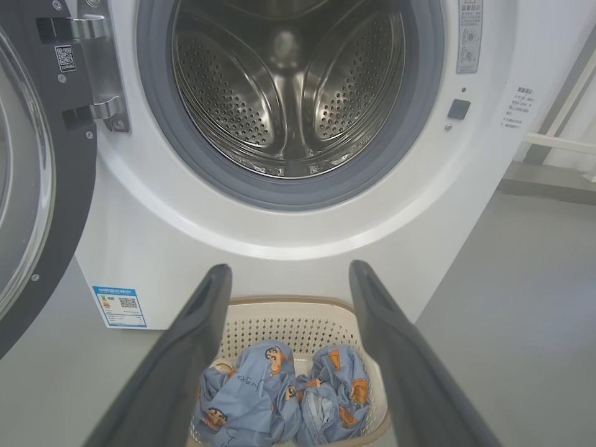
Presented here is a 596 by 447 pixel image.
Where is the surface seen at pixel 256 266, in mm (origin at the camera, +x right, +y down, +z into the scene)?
(-64, 65, 477)

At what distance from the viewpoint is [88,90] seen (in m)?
0.287

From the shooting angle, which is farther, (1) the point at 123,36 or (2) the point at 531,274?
(2) the point at 531,274

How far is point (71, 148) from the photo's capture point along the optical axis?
0.282 m

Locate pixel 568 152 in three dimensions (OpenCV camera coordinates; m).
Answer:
(1.159, -0.304, 1.286)

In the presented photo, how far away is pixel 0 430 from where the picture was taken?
410mm

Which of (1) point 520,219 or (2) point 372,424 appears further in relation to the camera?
(1) point 520,219

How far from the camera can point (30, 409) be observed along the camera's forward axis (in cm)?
44.1

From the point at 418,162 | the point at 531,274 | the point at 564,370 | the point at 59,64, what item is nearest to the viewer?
the point at 59,64

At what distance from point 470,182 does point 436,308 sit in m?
0.401

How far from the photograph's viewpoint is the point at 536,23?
308mm

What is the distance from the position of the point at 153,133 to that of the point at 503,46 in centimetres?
40.1

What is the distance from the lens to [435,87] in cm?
35.5

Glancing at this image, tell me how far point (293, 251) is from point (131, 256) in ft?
0.777

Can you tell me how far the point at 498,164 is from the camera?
0.405 m

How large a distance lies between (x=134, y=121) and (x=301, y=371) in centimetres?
46.7

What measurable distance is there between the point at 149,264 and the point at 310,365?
1.062 ft

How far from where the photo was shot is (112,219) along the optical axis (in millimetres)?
409

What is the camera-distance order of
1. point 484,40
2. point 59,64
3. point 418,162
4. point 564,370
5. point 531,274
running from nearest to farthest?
point 59,64 → point 484,40 → point 418,162 → point 564,370 → point 531,274

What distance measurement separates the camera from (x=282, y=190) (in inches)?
17.26

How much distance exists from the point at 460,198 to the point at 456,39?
0.205 metres

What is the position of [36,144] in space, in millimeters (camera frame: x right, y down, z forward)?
(-218, -65, 249)

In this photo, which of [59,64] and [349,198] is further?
[349,198]
